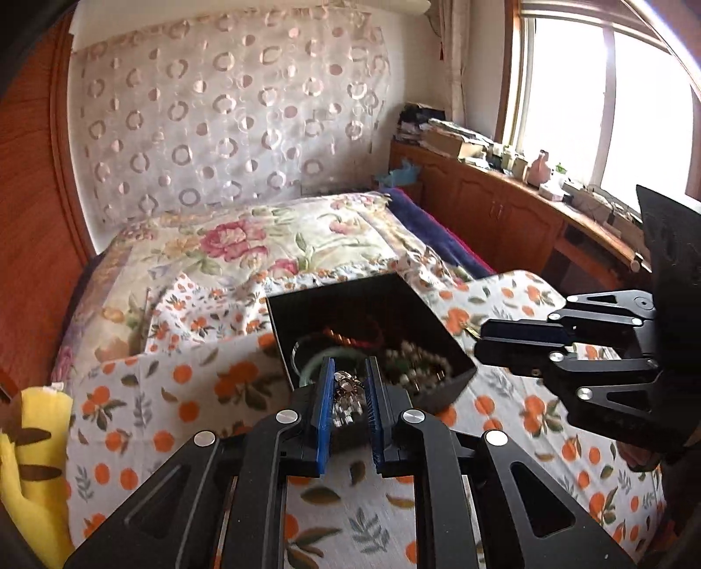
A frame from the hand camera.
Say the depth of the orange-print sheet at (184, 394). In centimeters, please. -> 19.8 cm
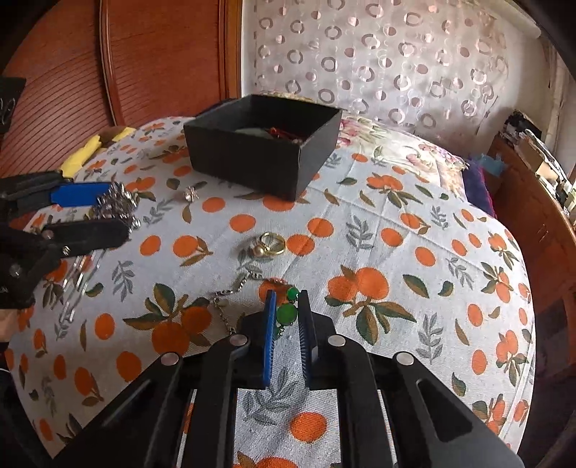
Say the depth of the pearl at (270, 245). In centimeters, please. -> 16.4 cm
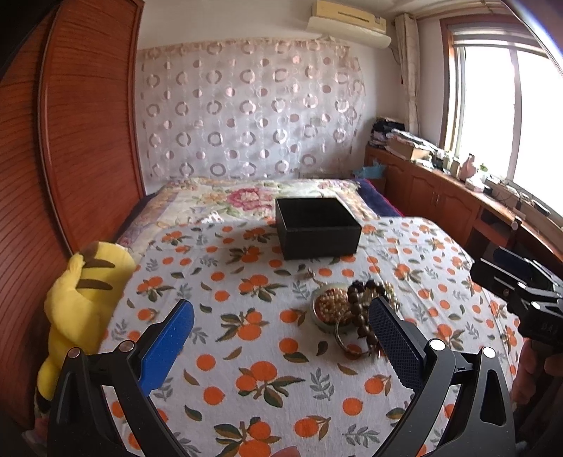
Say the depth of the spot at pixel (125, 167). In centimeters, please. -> 92.1 cm
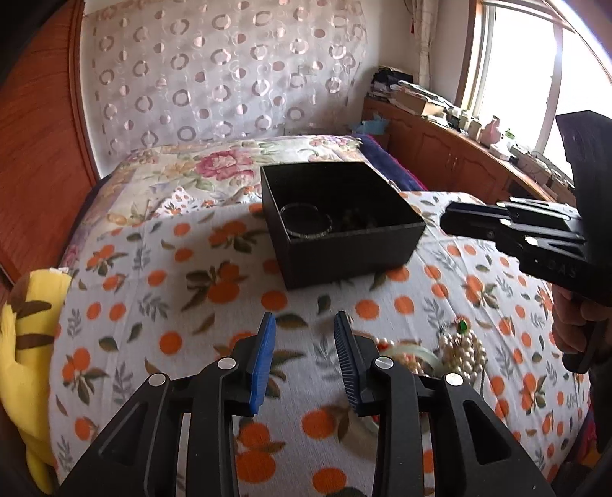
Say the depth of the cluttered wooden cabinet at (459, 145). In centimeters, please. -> 110.1 cm
